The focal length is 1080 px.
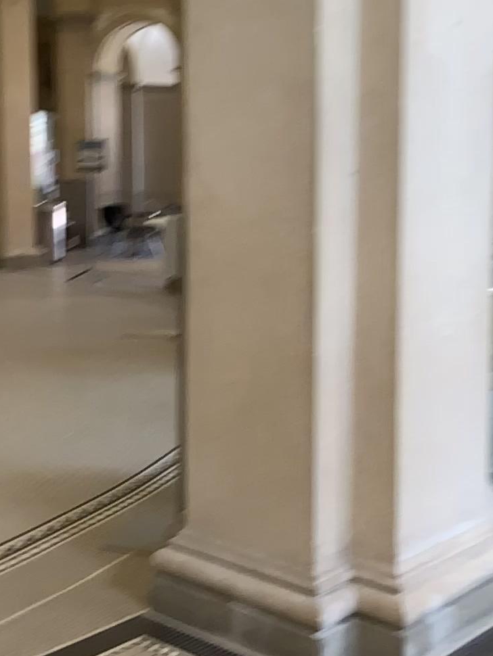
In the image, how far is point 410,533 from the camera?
341 cm

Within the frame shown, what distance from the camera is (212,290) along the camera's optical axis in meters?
3.46

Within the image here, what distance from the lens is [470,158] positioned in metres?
3.34

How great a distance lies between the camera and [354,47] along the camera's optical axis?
320 centimetres

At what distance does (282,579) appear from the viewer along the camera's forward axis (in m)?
3.35

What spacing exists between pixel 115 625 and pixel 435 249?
1580 millimetres

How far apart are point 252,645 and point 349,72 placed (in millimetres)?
1753

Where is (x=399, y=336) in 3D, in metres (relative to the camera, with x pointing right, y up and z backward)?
(0.47, -0.02, -3.34)

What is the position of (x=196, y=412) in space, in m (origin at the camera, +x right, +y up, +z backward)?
(-0.16, -0.27, -3.56)

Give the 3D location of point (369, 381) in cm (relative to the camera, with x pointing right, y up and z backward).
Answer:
(38, -17, -338)

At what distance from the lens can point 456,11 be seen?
3209 mm

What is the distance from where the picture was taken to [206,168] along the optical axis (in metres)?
3.42

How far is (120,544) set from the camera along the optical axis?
4.28 m

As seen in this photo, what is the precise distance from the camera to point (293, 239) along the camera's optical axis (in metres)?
3.23
